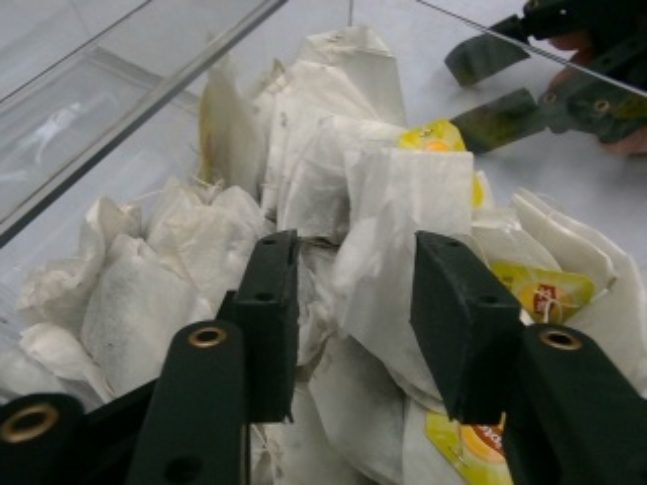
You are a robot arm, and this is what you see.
From the viewpoint of this photo, the tea bag seen at (391, 233) is 11.2 cm away.
From the viewpoint of this photo, the surface at (201, 376) is 6.0 cm away.
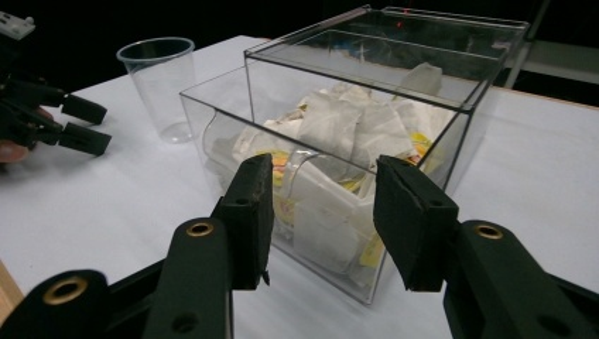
From the viewpoint of this photo, the box seen at (353, 141) is 19.4 cm away.
From the viewpoint of this photo, the surface at (344, 115) is 20.0 cm away.
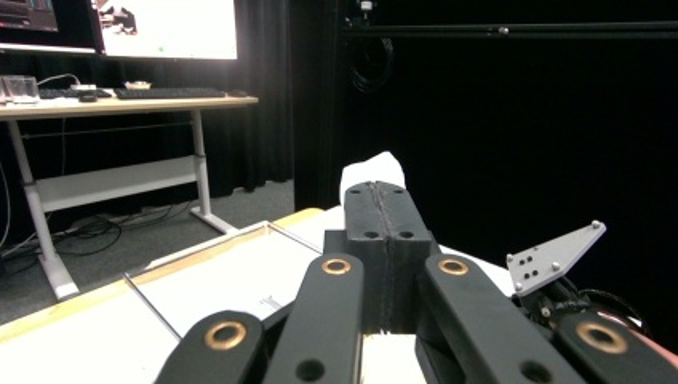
From the viewpoint of this photo, the surface at (518, 247) is 121.5 cm away.
From the viewpoint of this photo, the surface at (541, 311) is 28.8 cm away.
